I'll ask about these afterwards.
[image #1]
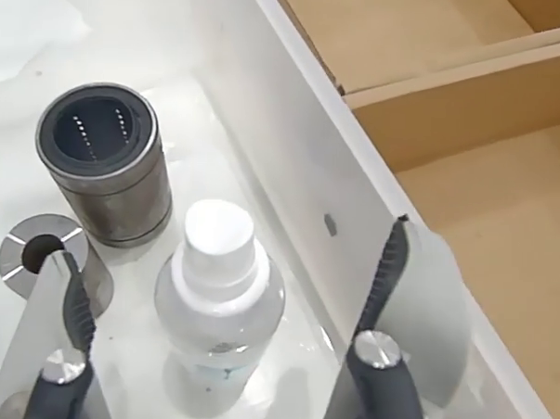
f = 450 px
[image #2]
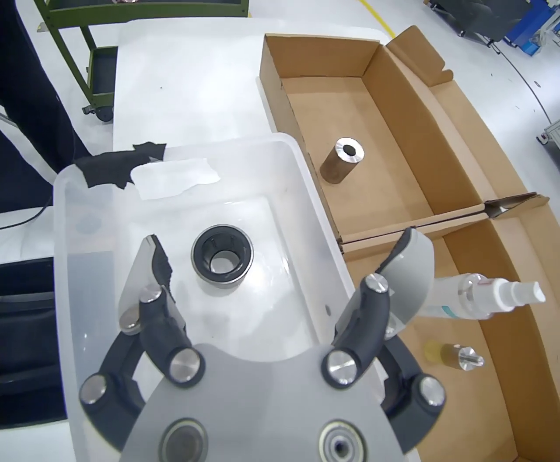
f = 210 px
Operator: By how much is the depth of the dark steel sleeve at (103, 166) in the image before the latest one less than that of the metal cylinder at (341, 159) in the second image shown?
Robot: 76 millimetres
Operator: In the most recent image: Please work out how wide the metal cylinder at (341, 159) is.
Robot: Around 36 millimetres
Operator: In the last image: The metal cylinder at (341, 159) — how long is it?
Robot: Around 63 millimetres
